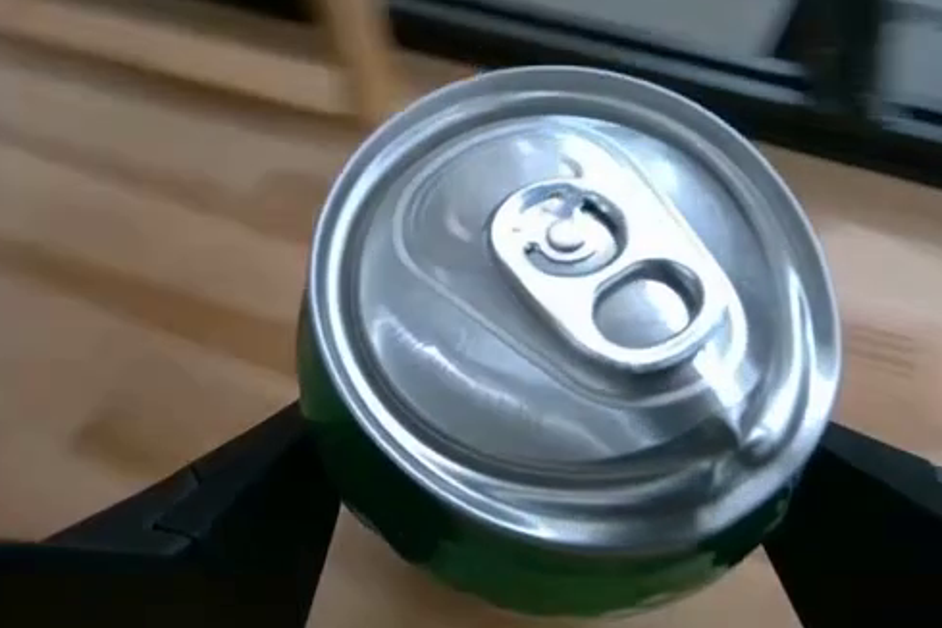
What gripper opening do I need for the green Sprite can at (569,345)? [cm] 7 centimeters wide.
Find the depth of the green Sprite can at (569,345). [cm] About 8 centimeters from the camera.
